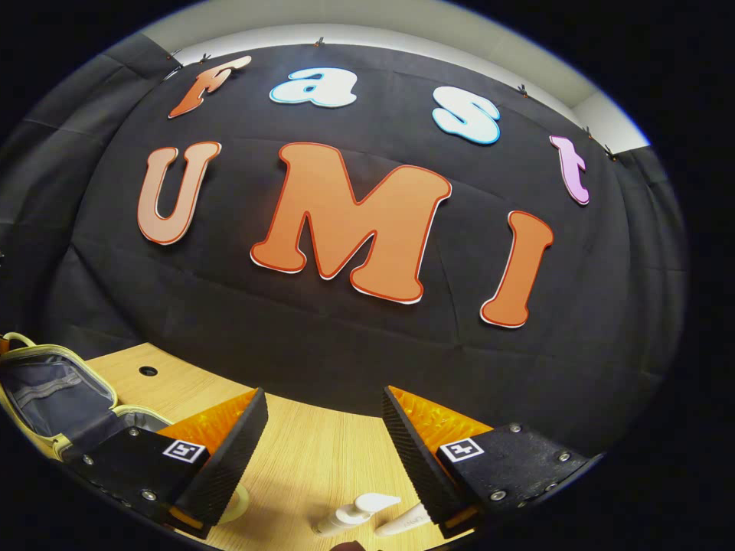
In this image, the depth of the surface at (294, 372) is roughly 0.523 meters.
Along the camera's viewing axis, the surface at (178, 147) is 0.432 meters out.
Judging by eye, the surface at (335, 148) is 0.465 meters from the camera.
The surface at (149, 230) is at a depth of 0.433 meters.
The 3D distance between the surface at (178, 147) and the surface at (149, 230) comes to 0.278 meters.
Along the camera's viewing axis, the surface at (475, 279) is 0.495 meters out.
